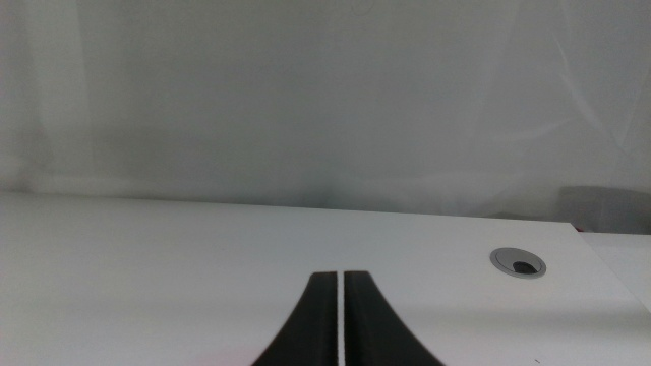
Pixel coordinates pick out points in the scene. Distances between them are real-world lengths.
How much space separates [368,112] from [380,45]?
8.1 cm

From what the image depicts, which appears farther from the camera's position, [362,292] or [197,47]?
[197,47]

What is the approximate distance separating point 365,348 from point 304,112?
50.1cm

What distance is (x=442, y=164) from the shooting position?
61.2 cm

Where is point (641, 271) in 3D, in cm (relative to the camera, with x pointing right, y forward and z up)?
(36.2, 52.9, -10.3)

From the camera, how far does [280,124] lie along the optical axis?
0.571m

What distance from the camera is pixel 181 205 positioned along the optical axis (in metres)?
0.577

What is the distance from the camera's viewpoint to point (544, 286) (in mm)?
461

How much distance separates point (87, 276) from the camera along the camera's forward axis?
0.436 metres

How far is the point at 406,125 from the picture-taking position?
0.584 metres

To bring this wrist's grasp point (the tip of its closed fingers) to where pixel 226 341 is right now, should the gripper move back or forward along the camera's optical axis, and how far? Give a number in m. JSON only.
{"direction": "forward", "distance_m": 0.250}

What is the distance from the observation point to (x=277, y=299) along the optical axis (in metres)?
0.418

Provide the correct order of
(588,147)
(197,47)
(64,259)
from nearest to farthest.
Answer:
1. (64,259)
2. (197,47)
3. (588,147)

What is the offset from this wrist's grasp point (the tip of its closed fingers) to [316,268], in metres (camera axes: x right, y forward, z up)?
(-0.015, 0.346, -0.056)

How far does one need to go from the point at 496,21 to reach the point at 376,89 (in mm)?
158

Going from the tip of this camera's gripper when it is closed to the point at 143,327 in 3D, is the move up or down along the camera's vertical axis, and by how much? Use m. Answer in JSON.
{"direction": "down", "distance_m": 0.087}

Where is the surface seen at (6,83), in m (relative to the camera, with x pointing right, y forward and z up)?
(-0.377, 0.545, 0.116)

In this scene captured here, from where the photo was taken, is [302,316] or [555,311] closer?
[302,316]

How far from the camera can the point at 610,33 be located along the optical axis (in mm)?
561

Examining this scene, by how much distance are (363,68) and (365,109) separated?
50mm

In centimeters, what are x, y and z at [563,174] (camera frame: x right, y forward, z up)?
(32.6, 63.6, 1.0)

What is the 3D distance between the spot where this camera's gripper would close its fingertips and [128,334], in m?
0.311

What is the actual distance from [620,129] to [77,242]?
2.240 feet

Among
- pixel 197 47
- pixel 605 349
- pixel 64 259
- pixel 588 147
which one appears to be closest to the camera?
pixel 605 349

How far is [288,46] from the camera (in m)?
0.532

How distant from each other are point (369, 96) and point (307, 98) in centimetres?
7.6

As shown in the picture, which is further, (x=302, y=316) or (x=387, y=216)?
(x=387, y=216)
